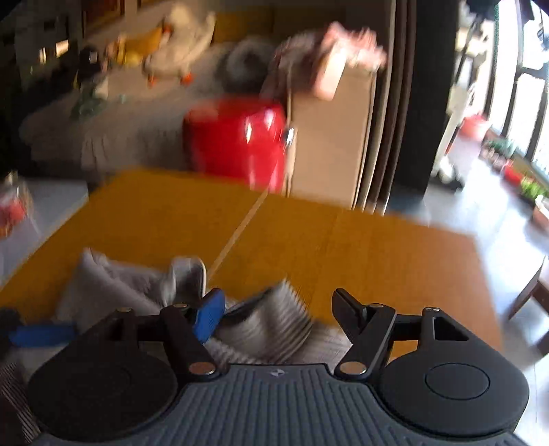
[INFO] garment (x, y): (271,323)
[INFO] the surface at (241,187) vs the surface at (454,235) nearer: the surface at (454,235)
